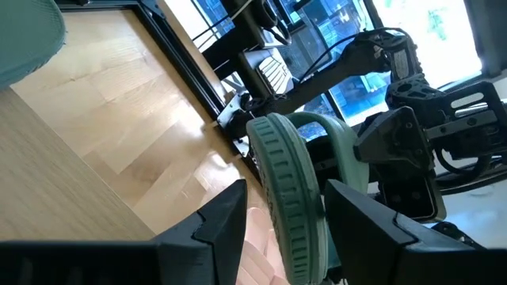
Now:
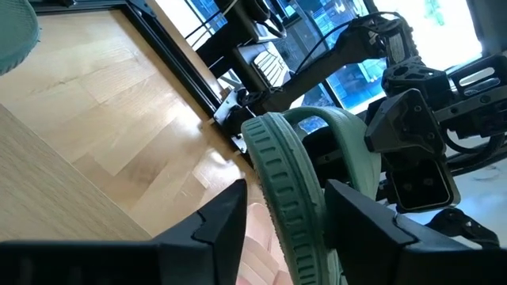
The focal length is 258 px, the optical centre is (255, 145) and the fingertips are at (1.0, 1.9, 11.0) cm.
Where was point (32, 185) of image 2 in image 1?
[50, 182]
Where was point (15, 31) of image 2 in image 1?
[44, 34]
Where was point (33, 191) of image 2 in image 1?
[51, 188]
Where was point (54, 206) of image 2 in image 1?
[69, 203]
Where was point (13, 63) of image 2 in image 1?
[40, 64]
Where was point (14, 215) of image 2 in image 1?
[33, 210]
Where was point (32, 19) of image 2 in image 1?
[60, 23]
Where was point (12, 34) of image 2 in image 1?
[41, 37]
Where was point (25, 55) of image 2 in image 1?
[51, 56]
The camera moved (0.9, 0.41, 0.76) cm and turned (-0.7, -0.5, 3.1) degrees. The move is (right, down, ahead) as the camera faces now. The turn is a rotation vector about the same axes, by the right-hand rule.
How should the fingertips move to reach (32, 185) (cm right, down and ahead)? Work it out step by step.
Match in image 1: (50, 182)
Lens distortion: small
Corrected for the turn = (50, 182) rotated by (0.7, 0.5, -3.1) degrees = (56, 189)
Parallax in x = 56 - 32 = 24 px
Pixels from centre = 56 - 255 = -199 px
Depth = (focal length * move right - pixels from centre * move ahead) / parallax = (258 * 0.9 - (-199) * 0.76) / 24 = (232.2 - (-151.24)) / 24 = 383.44 / 24 = 16.0 cm
Right of the camera: about -14.1 cm
Down from the camera: about 2.5 cm
Offset = (right, down, depth) - fingertips = (-14.1, 2.5, 16.0) - (1.0, 1.9, 11.0) = (-15.1, 0.6, 5.0) cm
Between the fingers? no
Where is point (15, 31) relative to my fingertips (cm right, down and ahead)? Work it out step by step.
Match in image 1: (44, 34)
Lens distortion: small
Corrected for the turn = (44, 34) rotated by (0.7, 0.5, -3.1) degrees = (41, 43)
Parallax in x = 41 - 15 = 26 px
Pixels from centre = 41 - 255 = -214 px
Depth = (focal length * move right - pixels from centre * move ahead) / parallax = (258 * 0.9 - (-214) * 0.76) / 26 = (232.2 - (-162.64)) / 26 = 394.84 / 26 = 15.2 cm
Right of the camera: about -14.3 cm
Down from the camera: about -6.8 cm
Offset = (right, down, depth) - fingertips = (-14.3, -6.8, 15.2) - (1.0, 1.9, 11.0) = (-15.3, -8.7, 4.2) cm
Between the fingers? no
